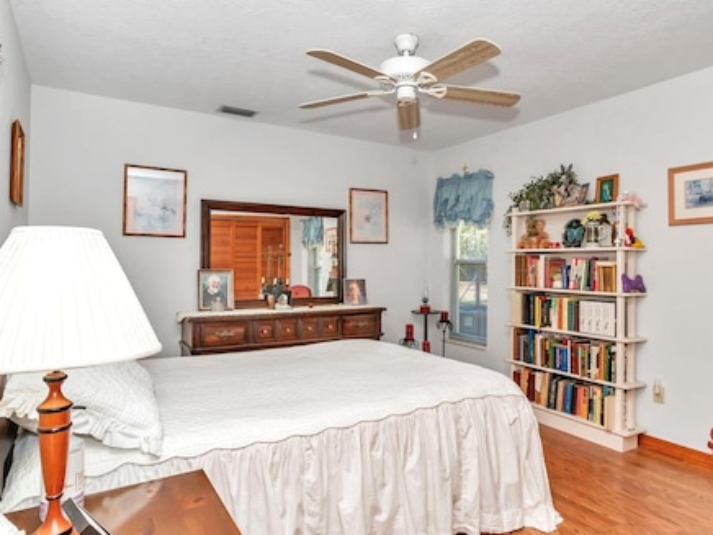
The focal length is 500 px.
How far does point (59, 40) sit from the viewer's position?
2903 millimetres

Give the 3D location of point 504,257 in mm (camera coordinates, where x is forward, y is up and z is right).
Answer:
(4682, 96, 1414)

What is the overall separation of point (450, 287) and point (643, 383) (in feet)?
7.39

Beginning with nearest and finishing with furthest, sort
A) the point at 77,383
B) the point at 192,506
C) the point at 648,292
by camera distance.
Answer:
the point at 192,506 → the point at 77,383 → the point at 648,292

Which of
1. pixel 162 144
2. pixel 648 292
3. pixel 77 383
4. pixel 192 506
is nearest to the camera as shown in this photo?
pixel 192 506

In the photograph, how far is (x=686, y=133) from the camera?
3.19m

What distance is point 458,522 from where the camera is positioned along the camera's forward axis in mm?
2329

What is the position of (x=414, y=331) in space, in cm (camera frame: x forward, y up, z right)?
(532, -67, 63)

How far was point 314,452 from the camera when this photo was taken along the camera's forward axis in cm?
198

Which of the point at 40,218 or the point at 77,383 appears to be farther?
the point at 40,218

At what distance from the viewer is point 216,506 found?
1361 mm

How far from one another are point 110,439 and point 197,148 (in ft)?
9.88

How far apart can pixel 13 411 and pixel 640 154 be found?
3800 millimetres

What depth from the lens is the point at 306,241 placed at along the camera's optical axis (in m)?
4.71

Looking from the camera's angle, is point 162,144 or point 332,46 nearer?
point 332,46

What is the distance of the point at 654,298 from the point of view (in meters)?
3.42

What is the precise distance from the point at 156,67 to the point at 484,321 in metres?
3.58

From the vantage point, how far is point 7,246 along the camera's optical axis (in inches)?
41.2

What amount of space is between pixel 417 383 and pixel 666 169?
2.40 m

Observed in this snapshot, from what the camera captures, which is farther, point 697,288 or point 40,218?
point 40,218

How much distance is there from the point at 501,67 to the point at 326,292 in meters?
2.59

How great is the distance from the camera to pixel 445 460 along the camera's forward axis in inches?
88.3

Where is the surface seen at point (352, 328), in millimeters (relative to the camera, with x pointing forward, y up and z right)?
(4476, -530, -25)
